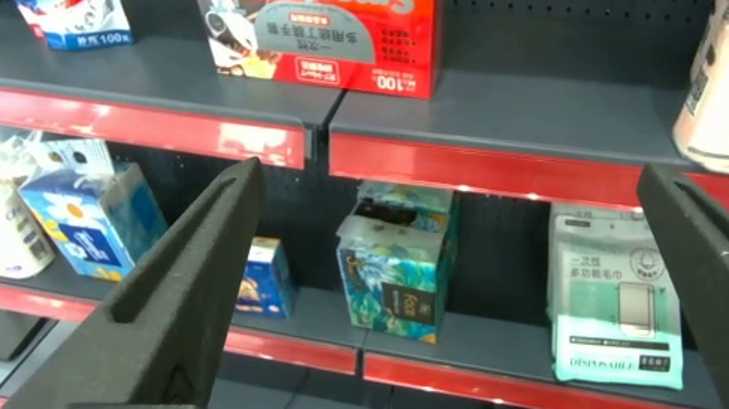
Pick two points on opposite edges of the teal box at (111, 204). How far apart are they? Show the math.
Actual size ≈ 15.5 cm
Edges: (56, 243), (145, 181)
Apparent size = √((145 - 56)² + (243 - 181)²) = 108 px
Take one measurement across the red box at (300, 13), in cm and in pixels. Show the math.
Actual size ≈ 22.9 cm
Edges: (201, 6), (439, 25)
Apparent size = √((439 - 201)² + (25 - 6)²) = 239 px
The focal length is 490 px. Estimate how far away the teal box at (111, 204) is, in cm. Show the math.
Distance = focal length · actual size / apparent size = 490 · 15.5 / 108 = 70.3 cm
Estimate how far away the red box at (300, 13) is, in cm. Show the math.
Distance = focal length · actual size / apparent size = 490 · 22.9 / 239 = 46.9 cm
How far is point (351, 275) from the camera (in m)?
0.645
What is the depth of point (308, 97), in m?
0.488
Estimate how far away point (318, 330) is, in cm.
72.0
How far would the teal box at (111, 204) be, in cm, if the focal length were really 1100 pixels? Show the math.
Distance = focal length · actual size / apparent size = 1100 · 15.5 / 108 = 157.9 cm
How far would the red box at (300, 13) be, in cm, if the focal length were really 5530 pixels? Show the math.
Distance = focal length · actual size / apparent size = 5530 · 22.9 / 239 = 529.9 cm
